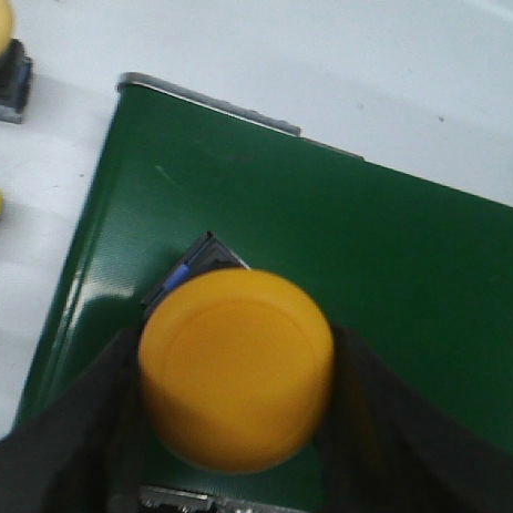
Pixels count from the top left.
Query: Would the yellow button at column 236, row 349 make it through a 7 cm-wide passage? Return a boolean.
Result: True
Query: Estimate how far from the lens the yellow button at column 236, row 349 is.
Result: It's 10.4 cm away.
